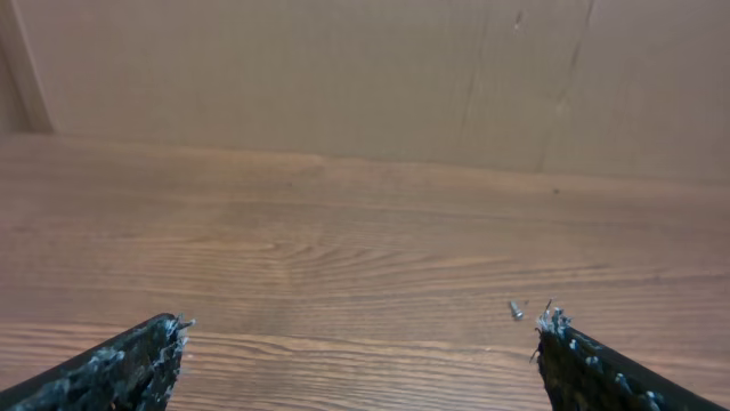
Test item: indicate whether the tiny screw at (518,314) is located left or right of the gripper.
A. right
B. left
A.
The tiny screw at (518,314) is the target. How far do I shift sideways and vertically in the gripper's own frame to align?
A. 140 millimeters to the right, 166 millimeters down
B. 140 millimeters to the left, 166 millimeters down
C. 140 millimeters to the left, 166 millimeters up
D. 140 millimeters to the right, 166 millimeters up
A.
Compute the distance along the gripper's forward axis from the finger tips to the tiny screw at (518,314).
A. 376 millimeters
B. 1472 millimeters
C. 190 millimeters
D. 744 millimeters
C.
